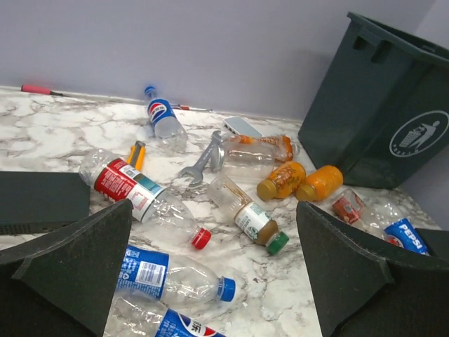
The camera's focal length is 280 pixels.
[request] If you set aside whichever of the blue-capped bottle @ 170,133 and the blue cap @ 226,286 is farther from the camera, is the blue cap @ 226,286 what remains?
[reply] yes
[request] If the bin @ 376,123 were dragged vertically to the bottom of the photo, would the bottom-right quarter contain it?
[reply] yes
